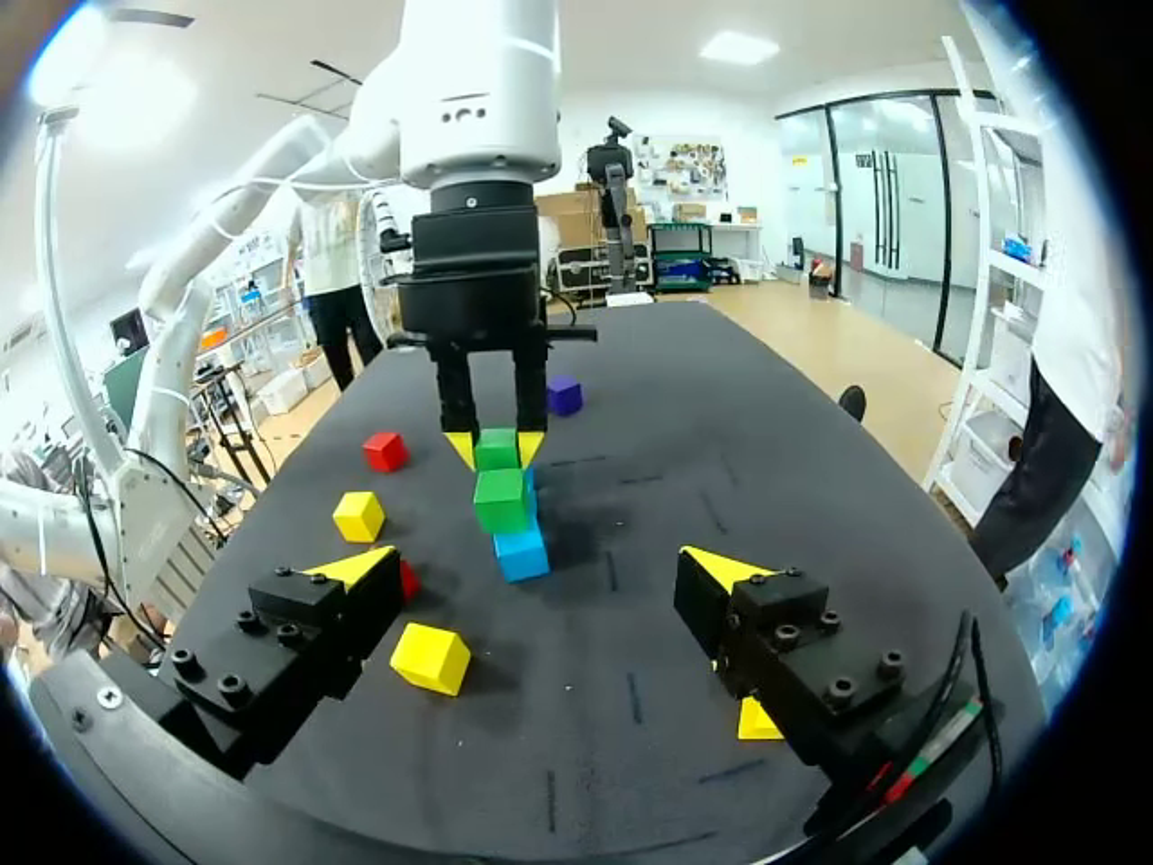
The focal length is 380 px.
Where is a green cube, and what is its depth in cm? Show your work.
Position in the image: (501, 491)
Endpoints: (497, 469), (505, 532)
Size in pixels = sqrt((505 - 497)**2 + (532 - 469)**2) = 64 px
Actual size ~ 4.0 cm
Distance from the camera = focal length * actual size / size in pixels = 380 * 4.0 / 64 = 23.8 cm
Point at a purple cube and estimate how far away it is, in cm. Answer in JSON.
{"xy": [566, 400], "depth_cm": 40.6}
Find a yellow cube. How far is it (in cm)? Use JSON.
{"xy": [429, 658], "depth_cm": 16.0}
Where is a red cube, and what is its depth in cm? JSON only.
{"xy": [386, 451], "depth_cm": 35.1}
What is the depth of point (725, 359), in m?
0.484
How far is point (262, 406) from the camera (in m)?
2.521
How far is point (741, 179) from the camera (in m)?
3.593
